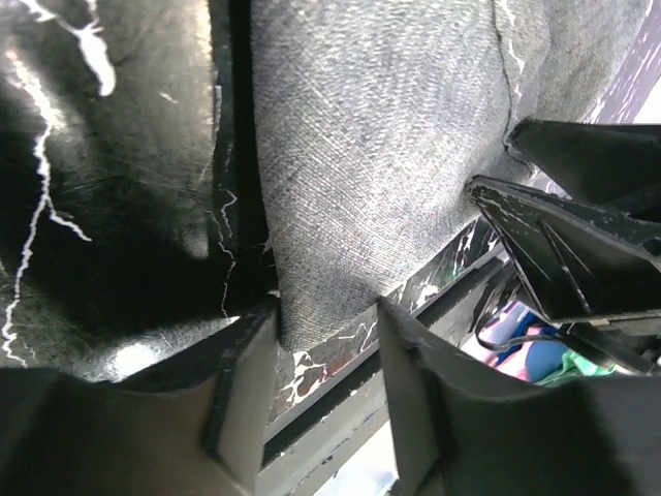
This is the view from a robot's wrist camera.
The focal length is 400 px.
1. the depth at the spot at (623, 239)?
15.1 cm
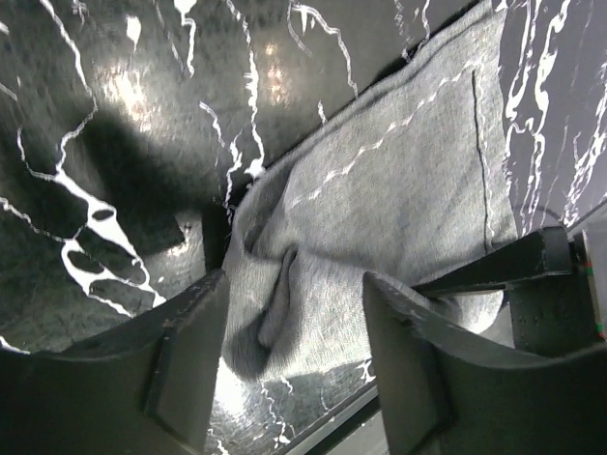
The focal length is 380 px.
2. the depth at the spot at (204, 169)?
15.8 cm
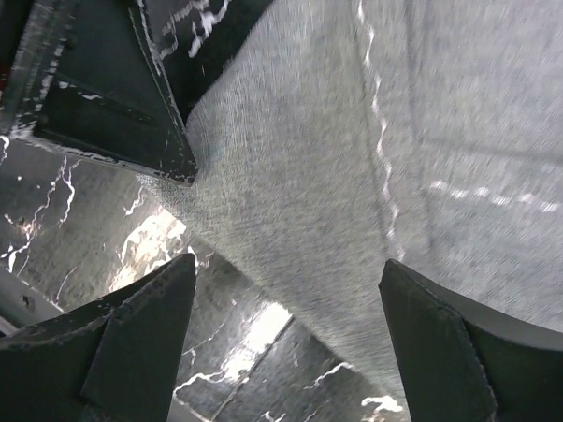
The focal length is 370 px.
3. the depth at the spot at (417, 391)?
10.5 cm
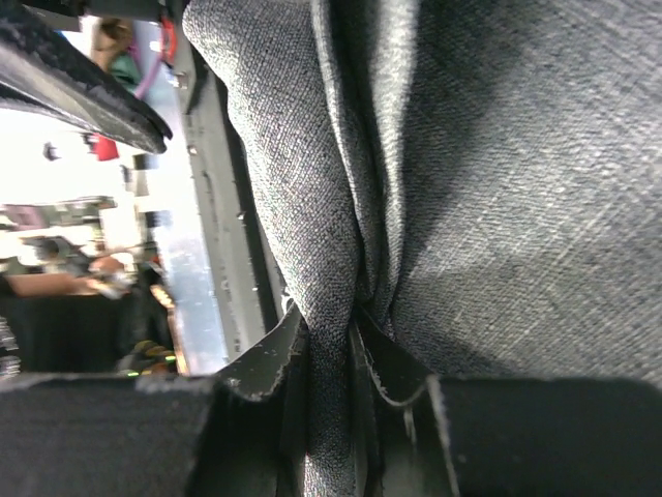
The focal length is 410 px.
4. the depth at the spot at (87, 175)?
255.9 cm
